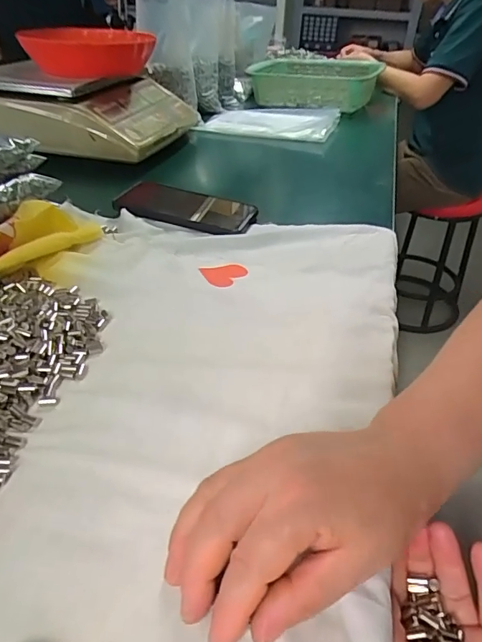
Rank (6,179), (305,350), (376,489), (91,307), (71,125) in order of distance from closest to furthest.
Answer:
(376,489)
(305,350)
(91,307)
(6,179)
(71,125)

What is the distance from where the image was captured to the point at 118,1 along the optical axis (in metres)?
1.385

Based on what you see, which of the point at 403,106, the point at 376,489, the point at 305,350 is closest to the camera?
the point at 376,489

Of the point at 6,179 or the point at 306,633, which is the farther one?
the point at 6,179

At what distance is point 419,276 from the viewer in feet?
6.450

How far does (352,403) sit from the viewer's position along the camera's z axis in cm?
31.6

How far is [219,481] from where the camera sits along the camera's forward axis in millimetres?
220

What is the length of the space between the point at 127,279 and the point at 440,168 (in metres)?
1.208

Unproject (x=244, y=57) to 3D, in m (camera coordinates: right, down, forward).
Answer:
(0.010, -0.659, 1.160)

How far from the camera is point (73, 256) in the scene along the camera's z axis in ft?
1.484

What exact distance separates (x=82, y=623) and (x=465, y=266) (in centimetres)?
176.8

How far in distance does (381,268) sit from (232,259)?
0.500 feet

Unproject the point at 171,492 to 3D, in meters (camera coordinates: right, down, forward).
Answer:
(-0.039, 0.095, 0.255)

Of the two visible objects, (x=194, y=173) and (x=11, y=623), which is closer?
(x=11, y=623)

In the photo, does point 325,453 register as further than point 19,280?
No

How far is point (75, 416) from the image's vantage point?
0.987ft

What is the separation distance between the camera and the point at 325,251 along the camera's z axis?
49.9 centimetres

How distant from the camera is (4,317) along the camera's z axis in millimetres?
357

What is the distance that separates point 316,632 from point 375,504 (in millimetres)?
64

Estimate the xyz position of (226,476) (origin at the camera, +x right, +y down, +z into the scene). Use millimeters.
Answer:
(-7, 74, 220)

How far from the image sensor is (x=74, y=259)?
0.451m

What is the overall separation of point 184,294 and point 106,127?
14.36 inches

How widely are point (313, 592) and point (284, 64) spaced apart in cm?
119.8
